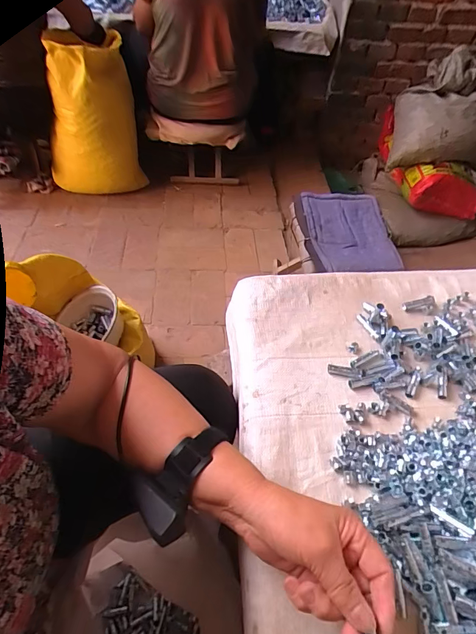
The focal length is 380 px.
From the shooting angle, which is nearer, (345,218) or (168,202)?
(345,218)

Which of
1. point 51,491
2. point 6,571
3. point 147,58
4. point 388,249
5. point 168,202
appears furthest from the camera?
point 168,202

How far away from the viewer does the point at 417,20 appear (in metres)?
1.789

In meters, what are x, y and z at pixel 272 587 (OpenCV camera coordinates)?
(0.033, 0.259, 0.363)

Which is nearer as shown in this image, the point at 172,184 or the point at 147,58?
the point at 147,58

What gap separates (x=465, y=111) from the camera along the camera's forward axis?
1.704 metres

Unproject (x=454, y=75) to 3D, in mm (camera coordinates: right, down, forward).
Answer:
(1031, -1150, 1806)

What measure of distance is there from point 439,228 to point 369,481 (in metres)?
1.677

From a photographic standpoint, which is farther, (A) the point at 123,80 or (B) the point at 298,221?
(A) the point at 123,80

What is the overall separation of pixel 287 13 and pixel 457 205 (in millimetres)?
1186

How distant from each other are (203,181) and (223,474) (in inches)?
56.33

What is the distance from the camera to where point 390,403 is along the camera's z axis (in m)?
0.479

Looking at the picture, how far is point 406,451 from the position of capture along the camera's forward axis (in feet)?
1.431

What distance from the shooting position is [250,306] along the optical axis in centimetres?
55.4

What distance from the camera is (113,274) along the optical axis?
1.277 m

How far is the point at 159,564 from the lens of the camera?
66.8cm

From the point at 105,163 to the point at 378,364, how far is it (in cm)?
120.7

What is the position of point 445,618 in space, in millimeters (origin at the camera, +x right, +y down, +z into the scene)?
(189, 274, 344)

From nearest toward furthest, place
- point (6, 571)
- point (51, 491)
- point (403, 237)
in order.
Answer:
point (6, 571)
point (51, 491)
point (403, 237)

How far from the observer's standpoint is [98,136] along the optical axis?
1241 mm

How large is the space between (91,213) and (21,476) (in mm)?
1281

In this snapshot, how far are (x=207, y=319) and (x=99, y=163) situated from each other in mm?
691

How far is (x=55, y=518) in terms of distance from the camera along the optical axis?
39.2cm
